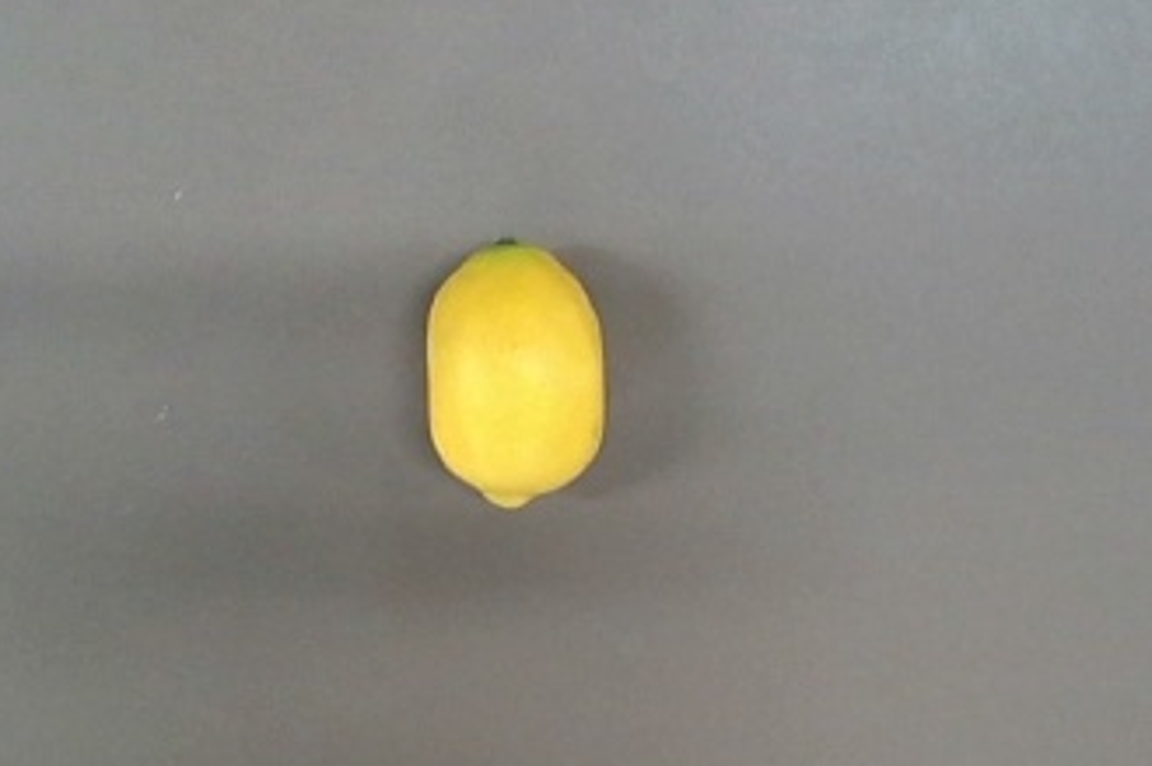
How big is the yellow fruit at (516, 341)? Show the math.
Physical size ≈ 8.9 cm
Endpoints: (516, 243), (516, 505)
Size in pixels = 505 - 243 = 262 px
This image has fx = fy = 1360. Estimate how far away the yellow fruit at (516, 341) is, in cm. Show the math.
Distance = focal length × physical size / size in pixels = 1360 × 8.9 / 262 = 46.2 cm
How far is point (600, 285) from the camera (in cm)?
49.1
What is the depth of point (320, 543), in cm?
51.5
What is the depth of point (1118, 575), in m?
0.510
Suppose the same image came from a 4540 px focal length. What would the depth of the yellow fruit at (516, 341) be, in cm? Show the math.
Distance = focal length × physical size / size in pixels = 4540 × 8.9 / 262 = 154.2 cm
